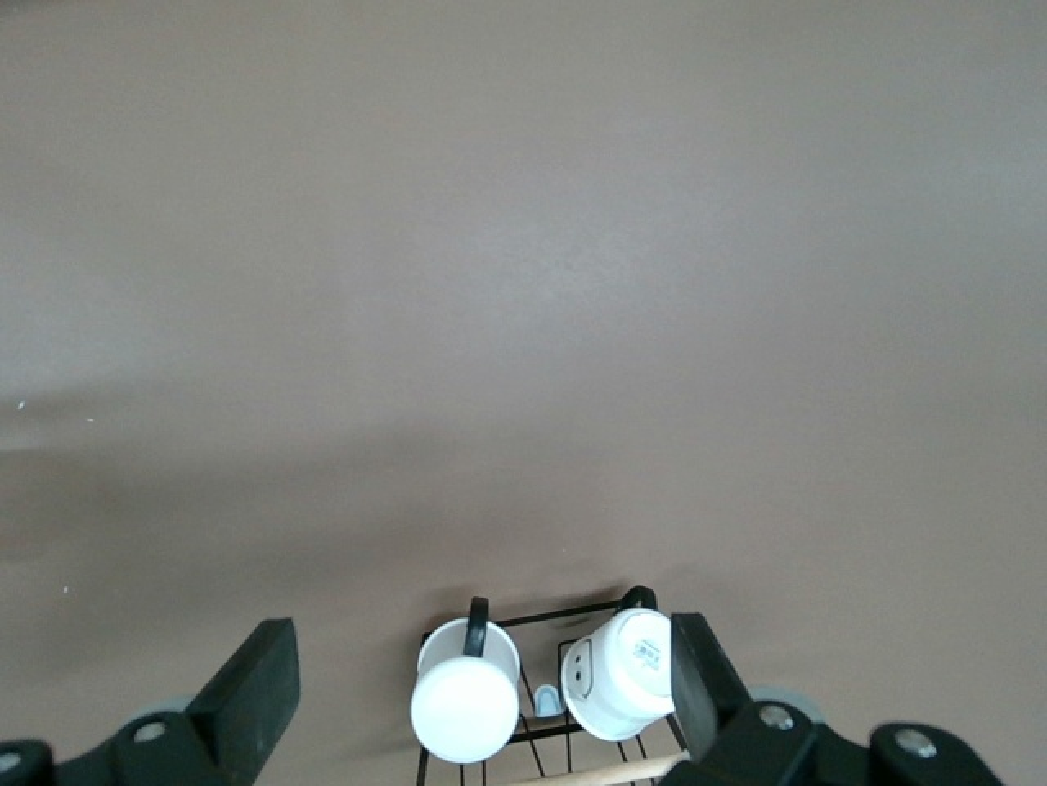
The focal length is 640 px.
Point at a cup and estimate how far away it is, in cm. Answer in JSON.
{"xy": [463, 700], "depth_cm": 53.1}
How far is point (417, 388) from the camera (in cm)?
63.0
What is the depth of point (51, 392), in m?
0.604
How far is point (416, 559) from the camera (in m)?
0.648
